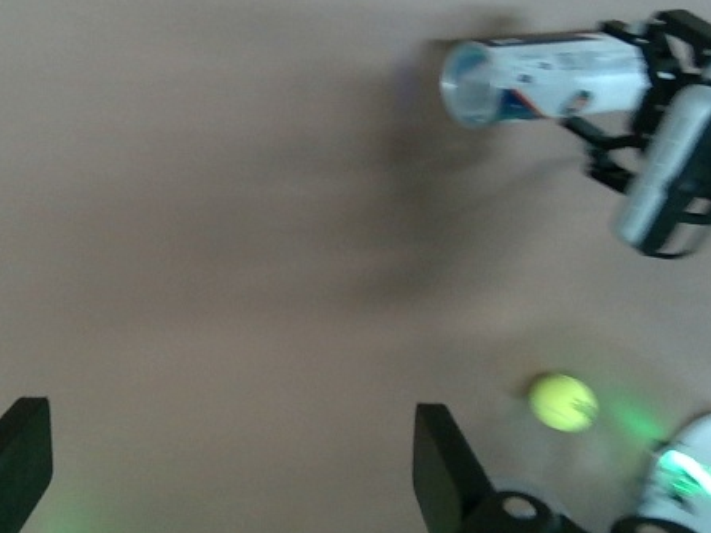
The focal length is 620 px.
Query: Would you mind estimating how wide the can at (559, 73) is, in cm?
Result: About 6.6 centimetres.
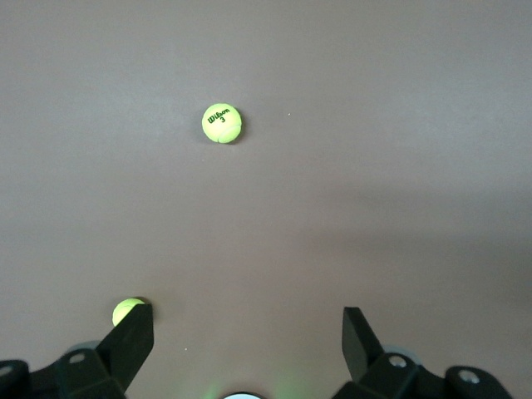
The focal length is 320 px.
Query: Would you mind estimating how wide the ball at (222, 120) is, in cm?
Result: About 6.7 centimetres.
